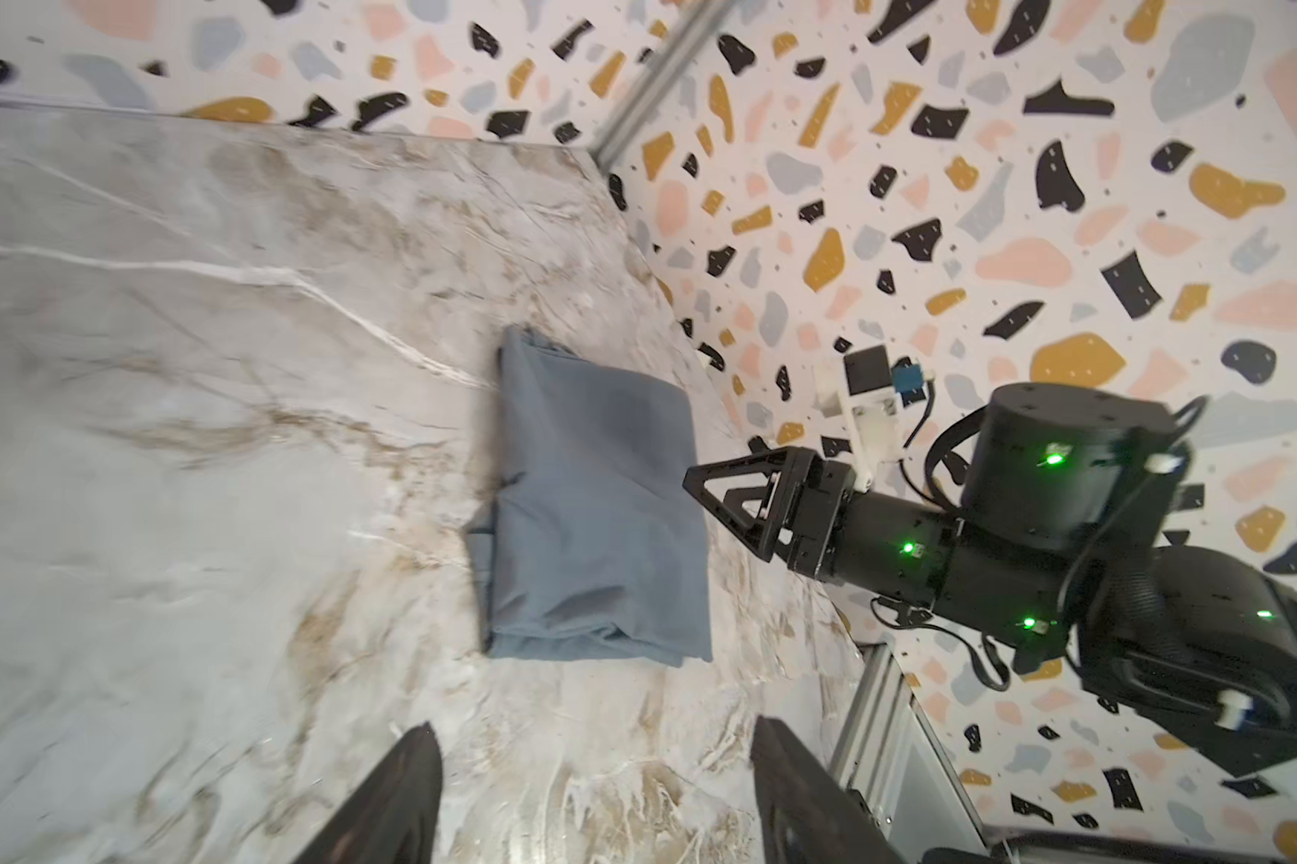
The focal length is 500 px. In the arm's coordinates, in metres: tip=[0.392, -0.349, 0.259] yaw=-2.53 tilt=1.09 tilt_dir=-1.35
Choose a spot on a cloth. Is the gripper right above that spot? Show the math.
Cloth: pixel (586, 537)
Where the gripper would land: (321, 758)
Error right in the image ≈ 0.168 m
Error up in the image ≈ 0.152 m
Image right, in the arm's axes = (cos(yaw), sin(yaw)) = (cos(-2.53), sin(-2.53)) = (-0.819, -0.574)
Image up, in the arm's axes = (-sin(yaw), cos(yaw)) = (0.574, -0.819)
Move = error right × image right + error up × image up = 0.168 × (-0.819, -0.574) + 0.152 × (0.574, -0.819) = (-0.050, -0.221) m
New position = tip + move = (0.392, -0.349) + (-0.050, -0.221) = (0.342, -0.570) m
Distance to move = √((-0.050)² + (-0.221)²) = 0.227 m
Lined up (within 0.02 m)? 0.227 ≥ 0.02, so no
